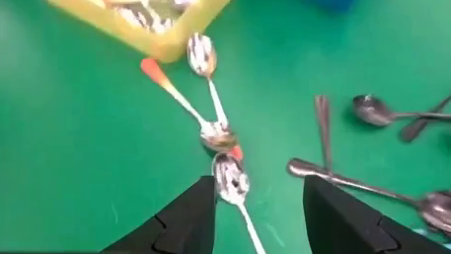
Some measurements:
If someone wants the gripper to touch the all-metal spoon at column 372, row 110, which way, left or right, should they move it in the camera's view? right
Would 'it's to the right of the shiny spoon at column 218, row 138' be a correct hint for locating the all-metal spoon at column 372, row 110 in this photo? yes
